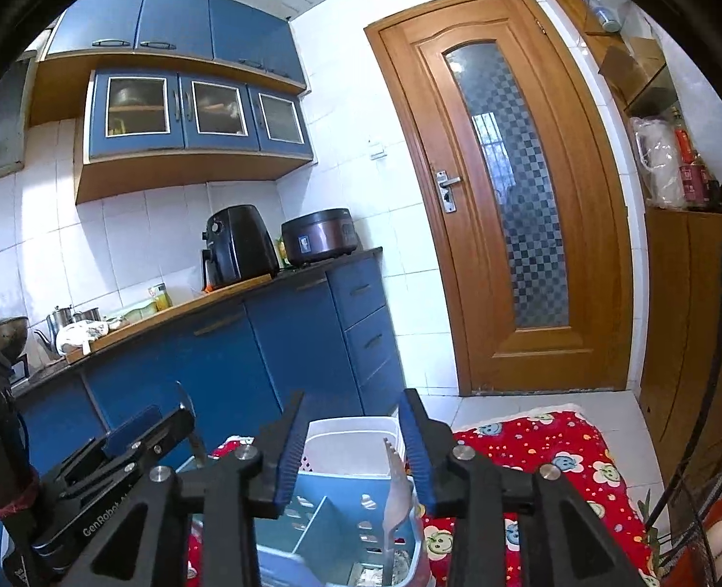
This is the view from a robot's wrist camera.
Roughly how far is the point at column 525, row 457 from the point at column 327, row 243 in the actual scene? The distance is about 105.9 centimeters.
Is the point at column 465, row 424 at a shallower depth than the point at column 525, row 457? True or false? false
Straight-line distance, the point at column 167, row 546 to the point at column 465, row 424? Straight line: 133.0 centimeters.
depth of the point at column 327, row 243 Around 119.2 centimeters.
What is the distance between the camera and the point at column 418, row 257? It's 132.4 centimeters away.
